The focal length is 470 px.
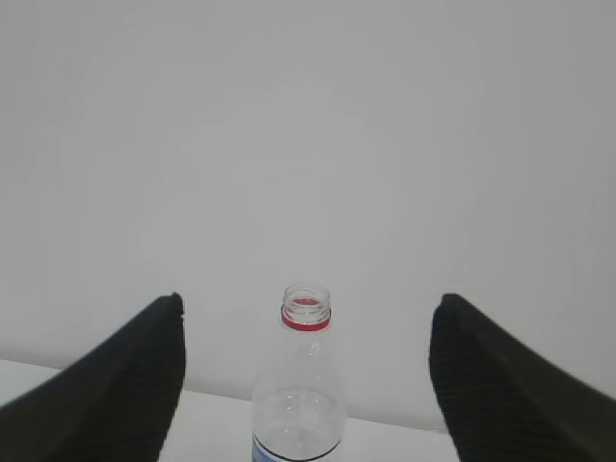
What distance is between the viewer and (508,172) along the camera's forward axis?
1.348 feet

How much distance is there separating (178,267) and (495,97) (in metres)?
0.34

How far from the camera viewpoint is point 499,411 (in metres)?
0.08

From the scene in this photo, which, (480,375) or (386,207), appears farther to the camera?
(386,207)

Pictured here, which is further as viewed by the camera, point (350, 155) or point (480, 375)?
point (350, 155)

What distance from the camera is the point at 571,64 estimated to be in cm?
37.9

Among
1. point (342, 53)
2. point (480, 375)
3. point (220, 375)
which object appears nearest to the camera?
point (480, 375)

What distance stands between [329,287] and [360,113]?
0.17 m

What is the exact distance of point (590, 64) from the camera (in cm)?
37.7

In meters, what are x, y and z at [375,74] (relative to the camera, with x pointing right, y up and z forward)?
(0.056, 0.118, 0.401)

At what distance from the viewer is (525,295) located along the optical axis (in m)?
0.45

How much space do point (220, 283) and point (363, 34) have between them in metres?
0.28

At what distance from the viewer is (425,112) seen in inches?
15.95

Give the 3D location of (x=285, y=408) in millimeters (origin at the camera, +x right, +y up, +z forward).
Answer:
(-16, -125, 304)

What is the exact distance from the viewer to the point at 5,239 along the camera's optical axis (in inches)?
20.07

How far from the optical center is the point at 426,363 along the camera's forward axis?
1.597ft
